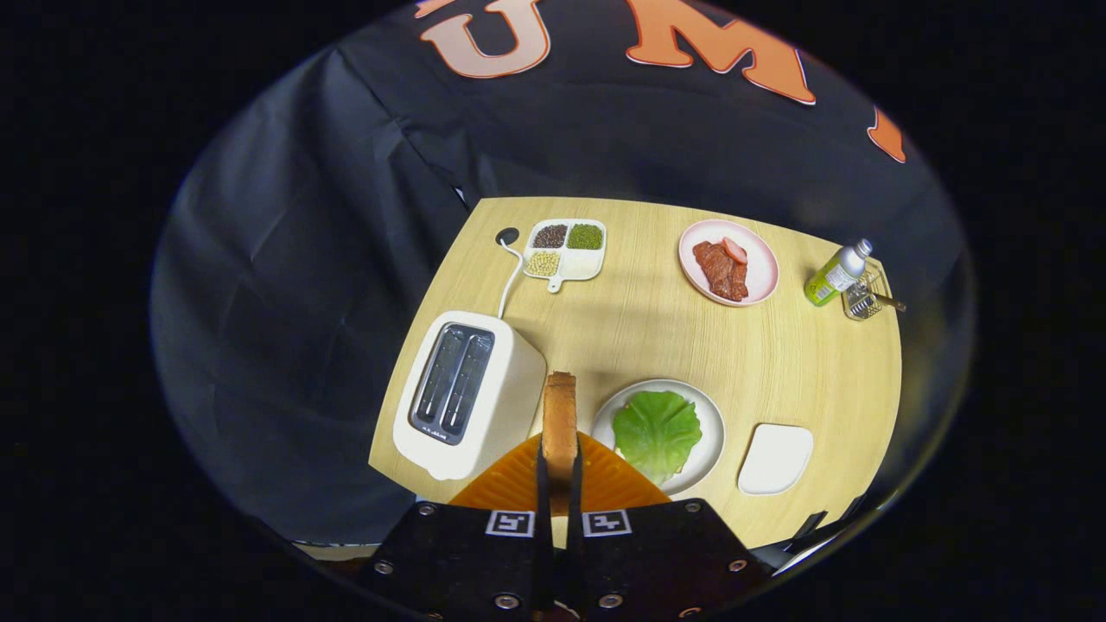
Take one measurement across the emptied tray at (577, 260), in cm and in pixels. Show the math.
Physical size ≈ 15.9 cm
Edges: (523, 255), (604, 255)
Size in the image = 604 − 523 = 81 px
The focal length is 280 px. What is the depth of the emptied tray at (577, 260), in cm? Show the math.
Distance from the camera = focal length × physical size / size in the image = 280 × 15.9 / 81 = 55.0 cm
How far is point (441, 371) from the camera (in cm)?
30.7
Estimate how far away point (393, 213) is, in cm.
72.4
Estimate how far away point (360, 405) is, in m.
0.74
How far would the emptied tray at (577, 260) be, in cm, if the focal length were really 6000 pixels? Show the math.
Distance from the camera = focal length × physical size / size in the image = 6000 × 15.9 / 81 = 1177.8 cm
